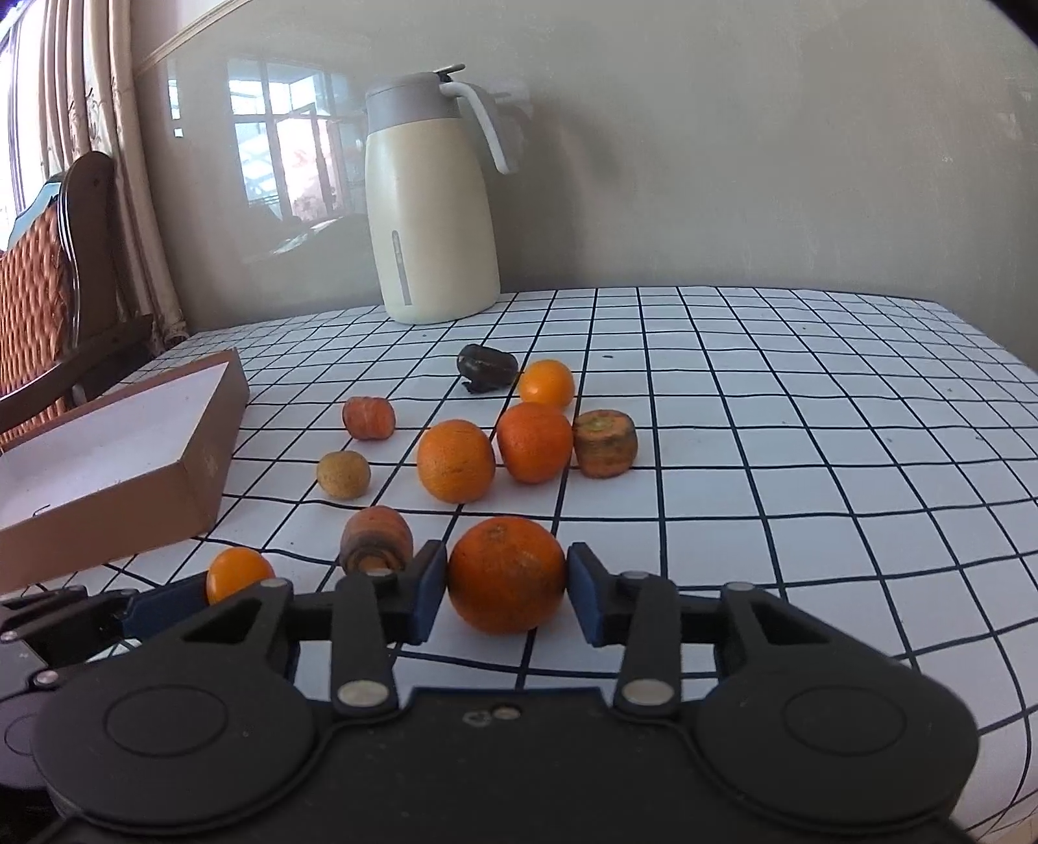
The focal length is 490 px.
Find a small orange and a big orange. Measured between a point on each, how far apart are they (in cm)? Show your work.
Small orange: at (545, 382), depth: about 28.4 cm
Big orange: at (506, 569), depth: about 12.6 cm
Difference in the image plane: about 7.2 cm
Depth difference = 28.4 - 12.6 = 15.8 cm
Distance = sqrt(difference in the image plane^2 + depth difference^2) = sqrt(7.2^2 + 15.8^2) = 17.4 cm
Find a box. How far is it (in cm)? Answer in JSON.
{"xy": [149, 493], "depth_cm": 21.0}
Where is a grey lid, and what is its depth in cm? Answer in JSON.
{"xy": [412, 98], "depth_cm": 38.5}
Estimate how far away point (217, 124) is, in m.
0.54
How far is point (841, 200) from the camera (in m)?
0.43
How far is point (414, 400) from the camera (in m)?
0.34
